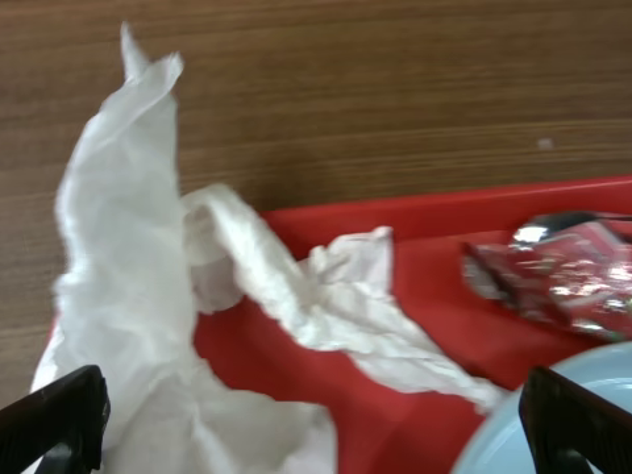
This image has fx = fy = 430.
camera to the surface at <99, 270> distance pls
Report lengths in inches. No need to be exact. About 5 inches
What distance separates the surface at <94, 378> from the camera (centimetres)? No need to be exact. About 9 centimetres
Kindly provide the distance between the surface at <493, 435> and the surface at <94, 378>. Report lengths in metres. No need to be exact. About 0.12 metres
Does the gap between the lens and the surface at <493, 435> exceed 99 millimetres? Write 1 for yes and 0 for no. 1
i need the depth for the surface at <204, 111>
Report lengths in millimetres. About 201 millimetres
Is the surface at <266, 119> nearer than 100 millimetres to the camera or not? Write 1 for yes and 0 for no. 0
